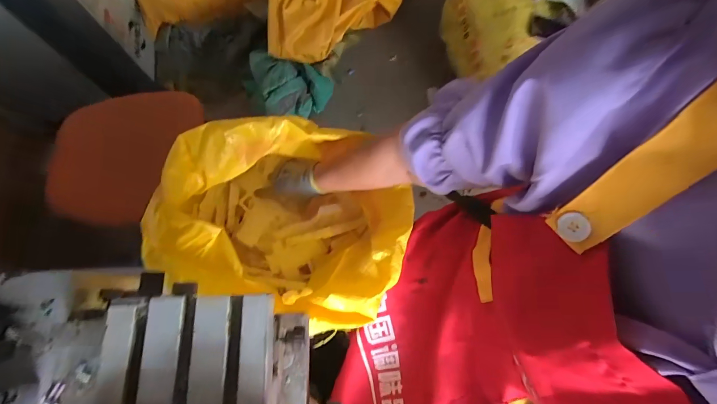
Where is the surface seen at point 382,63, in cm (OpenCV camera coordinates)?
(10.1, -58.0, 133.1)

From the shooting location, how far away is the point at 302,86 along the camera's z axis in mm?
1179

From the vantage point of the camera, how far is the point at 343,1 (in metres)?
1.091

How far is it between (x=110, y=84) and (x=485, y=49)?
124.1 cm

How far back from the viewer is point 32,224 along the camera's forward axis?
71.1 centimetres

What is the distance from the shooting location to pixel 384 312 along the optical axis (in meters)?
0.496

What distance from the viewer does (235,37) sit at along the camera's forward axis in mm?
1319

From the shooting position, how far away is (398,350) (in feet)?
1.621

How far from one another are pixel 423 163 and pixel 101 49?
111.9 cm

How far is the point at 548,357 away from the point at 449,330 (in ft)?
0.773

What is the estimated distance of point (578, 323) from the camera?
0.196m

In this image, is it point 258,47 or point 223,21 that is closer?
point 223,21

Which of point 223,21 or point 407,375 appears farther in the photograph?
point 223,21

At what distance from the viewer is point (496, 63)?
3.476 ft

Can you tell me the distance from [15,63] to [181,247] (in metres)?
0.857

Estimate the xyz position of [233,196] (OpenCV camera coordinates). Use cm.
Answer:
(-26.2, -1.1, 66.6)

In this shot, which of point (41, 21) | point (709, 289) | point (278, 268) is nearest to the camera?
point (709, 289)

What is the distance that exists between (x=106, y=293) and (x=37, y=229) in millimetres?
588

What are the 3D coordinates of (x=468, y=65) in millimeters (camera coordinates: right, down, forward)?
(383, -474, 1106)

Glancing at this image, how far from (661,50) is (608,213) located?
3.64 inches

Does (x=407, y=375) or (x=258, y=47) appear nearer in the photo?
(x=407, y=375)

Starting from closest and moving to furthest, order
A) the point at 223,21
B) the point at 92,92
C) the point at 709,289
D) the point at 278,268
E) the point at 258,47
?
the point at 709,289
the point at 278,268
the point at 92,92
the point at 223,21
the point at 258,47

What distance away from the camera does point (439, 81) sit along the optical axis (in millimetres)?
1440
